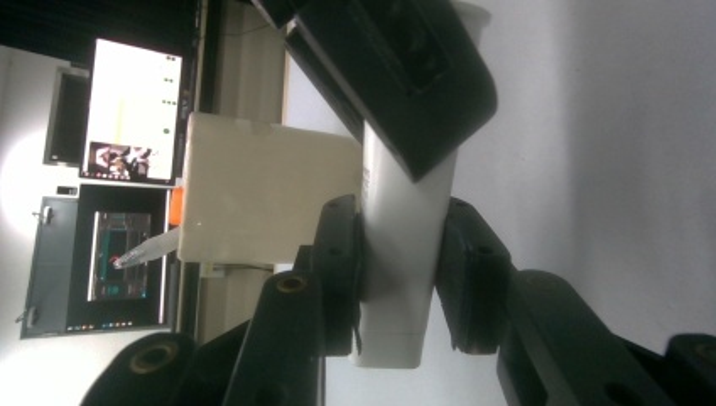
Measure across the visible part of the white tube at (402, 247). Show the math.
Physical size ≈ 1.8 cm
Edges: (364, 245), (439, 249)
Size in pixels = sqrt((439 - 364)^2 + (249 - 245)^2) = 75 px
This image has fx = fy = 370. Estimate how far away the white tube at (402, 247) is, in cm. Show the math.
Depth = focal length * physical size / size in pixels = 370 * 1.8 / 75 = 8.9 cm
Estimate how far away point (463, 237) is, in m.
0.080
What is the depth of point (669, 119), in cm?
9.6
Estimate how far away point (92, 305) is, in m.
1.529
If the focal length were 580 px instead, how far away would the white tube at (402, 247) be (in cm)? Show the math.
Depth = focal length * physical size / size in pixels = 580 * 1.8 / 75 = 13.9 cm
